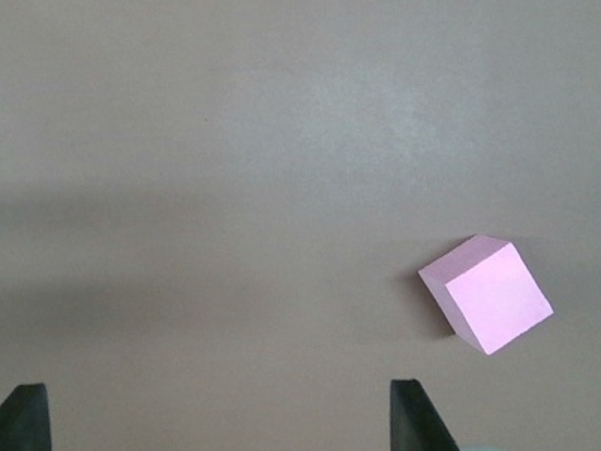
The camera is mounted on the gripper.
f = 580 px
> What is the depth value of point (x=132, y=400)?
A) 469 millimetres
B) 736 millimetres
A)
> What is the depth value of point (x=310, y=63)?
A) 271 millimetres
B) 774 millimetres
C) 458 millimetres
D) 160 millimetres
C)
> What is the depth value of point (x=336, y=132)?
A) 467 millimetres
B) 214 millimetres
A)
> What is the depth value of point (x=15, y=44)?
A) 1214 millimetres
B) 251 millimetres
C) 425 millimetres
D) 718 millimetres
C)
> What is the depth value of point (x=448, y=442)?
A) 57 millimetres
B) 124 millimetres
B)
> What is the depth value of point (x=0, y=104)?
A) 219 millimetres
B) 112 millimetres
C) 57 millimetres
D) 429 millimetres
D)
